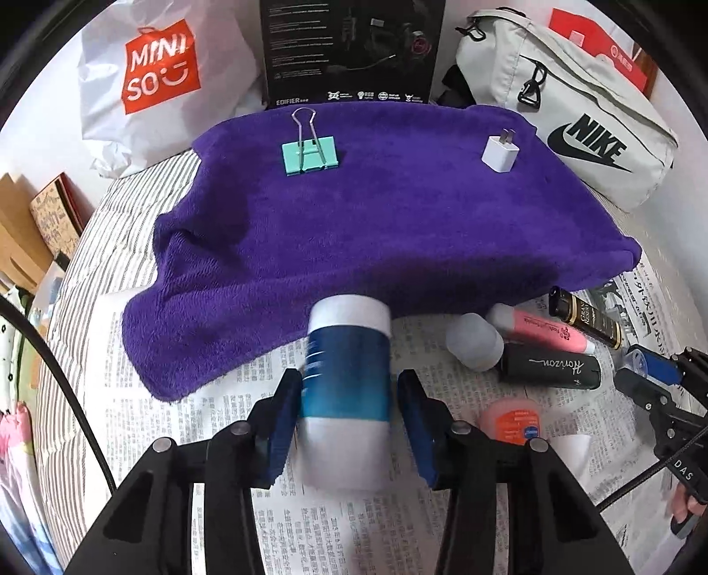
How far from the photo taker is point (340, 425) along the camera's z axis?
0.087m

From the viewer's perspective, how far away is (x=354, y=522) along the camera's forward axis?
3.63 inches

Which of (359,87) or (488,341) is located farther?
(359,87)

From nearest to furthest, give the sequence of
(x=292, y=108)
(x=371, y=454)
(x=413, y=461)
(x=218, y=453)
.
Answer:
(x=218, y=453)
(x=371, y=454)
(x=413, y=461)
(x=292, y=108)

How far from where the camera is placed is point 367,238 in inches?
6.38

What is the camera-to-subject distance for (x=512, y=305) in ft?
0.477

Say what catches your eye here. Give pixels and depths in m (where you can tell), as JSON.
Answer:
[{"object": "black box", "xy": [349, 48]}, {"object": "teal binder clip", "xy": [309, 155], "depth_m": 0.188}, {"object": "purple towel", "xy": [376, 220], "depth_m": 0.170}, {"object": "frosted cap", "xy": [473, 340], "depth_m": 0.113}, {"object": "white charger plug", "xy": [500, 152], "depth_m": 0.195}, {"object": "Miniso bag", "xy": [159, 74]}]

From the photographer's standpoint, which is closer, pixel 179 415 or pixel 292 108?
pixel 179 415

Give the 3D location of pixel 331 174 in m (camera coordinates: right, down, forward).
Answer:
(-0.014, -0.104, 0.193)

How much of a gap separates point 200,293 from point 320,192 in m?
0.118

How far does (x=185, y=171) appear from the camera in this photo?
0.216 metres

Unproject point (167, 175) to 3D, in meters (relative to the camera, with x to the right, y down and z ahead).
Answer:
(-0.195, -0.141, 0.216)

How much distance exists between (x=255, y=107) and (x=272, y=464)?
0.361 metres

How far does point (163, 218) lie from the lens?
11.7cm

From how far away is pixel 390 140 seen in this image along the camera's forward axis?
8.83 inches

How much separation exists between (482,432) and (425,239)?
0.402ft

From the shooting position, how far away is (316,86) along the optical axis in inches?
9.78

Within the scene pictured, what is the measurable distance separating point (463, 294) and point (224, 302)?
110mm
